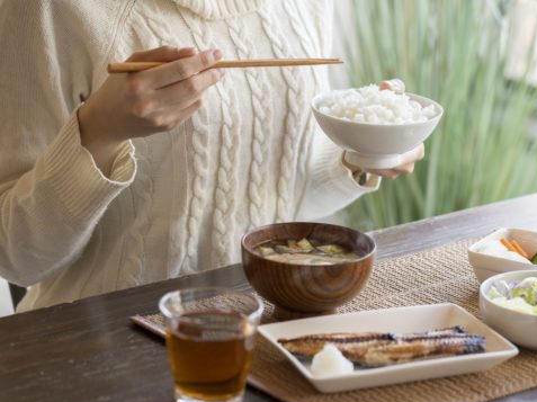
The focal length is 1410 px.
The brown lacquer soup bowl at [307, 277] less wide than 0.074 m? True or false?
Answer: false
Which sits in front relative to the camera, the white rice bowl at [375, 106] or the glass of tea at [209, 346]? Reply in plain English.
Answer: I'd say the glass of tea.
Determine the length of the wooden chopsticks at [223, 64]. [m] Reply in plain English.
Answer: My estimate is 0.20 m.
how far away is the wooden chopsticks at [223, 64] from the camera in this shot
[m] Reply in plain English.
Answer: Its depth is about 1.26 m.
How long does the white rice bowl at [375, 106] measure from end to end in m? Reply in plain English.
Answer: It measures roughly 0.11 m.
